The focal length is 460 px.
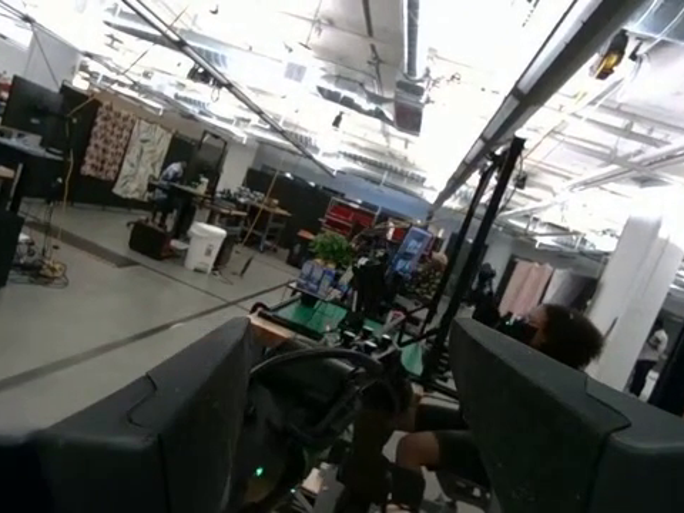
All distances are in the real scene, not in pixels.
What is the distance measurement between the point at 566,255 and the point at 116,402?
19.997ft

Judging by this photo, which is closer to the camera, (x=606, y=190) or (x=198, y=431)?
(x=198, y=431)

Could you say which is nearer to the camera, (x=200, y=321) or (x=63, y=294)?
(x=63, y=294)

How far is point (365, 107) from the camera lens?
217.22 inches

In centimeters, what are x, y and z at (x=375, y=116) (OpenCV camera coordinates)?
(38.9, -167.4, 554.1)

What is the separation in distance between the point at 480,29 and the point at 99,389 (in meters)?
3.588

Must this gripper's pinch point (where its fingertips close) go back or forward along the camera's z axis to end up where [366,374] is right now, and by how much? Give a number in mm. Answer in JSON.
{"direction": "forward", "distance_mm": 274}

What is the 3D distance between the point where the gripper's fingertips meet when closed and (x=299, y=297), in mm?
2481

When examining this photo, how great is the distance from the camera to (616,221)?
208.81 inches

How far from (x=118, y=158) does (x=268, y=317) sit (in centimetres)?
371.9

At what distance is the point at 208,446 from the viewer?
73 millimetres

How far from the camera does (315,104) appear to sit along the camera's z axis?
18.791ft

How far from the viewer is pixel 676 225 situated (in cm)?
463.4

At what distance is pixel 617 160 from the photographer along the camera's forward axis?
482.5 centimetres

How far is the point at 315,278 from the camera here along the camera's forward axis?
2235 mm

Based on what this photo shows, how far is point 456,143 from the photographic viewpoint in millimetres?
5593

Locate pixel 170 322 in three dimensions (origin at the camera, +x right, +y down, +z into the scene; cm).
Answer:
(-147.4, 56.8, 386.0)

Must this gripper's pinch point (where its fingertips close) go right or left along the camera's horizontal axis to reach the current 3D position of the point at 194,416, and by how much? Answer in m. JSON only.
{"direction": "left", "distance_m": 0.025}

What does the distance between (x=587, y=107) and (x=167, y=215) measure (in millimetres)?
4759

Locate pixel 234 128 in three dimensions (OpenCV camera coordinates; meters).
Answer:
(-1.384, -1.632, 5.837)

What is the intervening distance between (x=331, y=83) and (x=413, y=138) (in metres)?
1.199

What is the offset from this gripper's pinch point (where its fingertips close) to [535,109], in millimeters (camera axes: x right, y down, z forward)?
(1151, -906, 2724)

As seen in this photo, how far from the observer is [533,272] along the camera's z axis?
209.78 inches

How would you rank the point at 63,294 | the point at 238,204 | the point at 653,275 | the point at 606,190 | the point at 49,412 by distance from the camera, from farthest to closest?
the point at 238,204
the point at 606,190
the point at 653,275
the point at 63,294
the point at 49,412

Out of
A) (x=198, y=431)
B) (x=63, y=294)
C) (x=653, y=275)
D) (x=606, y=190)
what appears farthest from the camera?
(x=606, y=190)

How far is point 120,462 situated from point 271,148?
6070 millimetres

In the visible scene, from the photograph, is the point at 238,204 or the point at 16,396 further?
the point at 238,204
